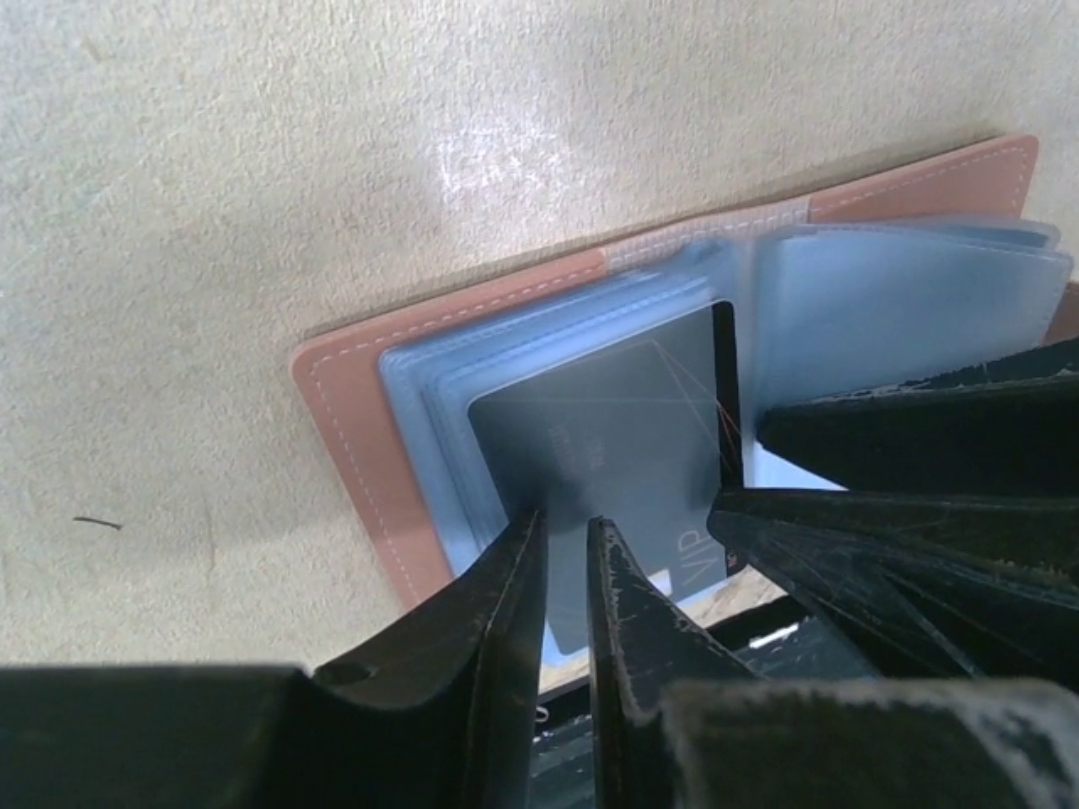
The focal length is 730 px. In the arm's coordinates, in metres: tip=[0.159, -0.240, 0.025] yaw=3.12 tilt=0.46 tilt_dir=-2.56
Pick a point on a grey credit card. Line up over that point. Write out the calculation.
Grey credit card: at (606, 437)
Where the gripper would land: (536, 474)
Error right in the picture ≈ 0.011 m
Error up in the picture ≈ 0.016 m
Picture right, in the arm's axes = (cos(yaw), sin(yaw)) = (cos(3.12), sin(3.12)) = (-1.000, 0.022)
Picture up, in the arm's axes = (-sin(yaw), cos(yaw)) = (-0.022, -1.000)
Move = error right · picture right + error up · picture up = 0.011 · (-1.000, 0.022) + 0.016 · (-0.022, -1.000) = (-0.011, -0.016) m
New position = tip + move = (0.159, -0.240) + (-0.011, -0.016) = (0.148, -0.256) m
Distance to move = √((-0.011)² + (-0.016)²) = 0.019 m
Lined up before moving (within 0.02 m)? 0.019 < 0.02, so yes
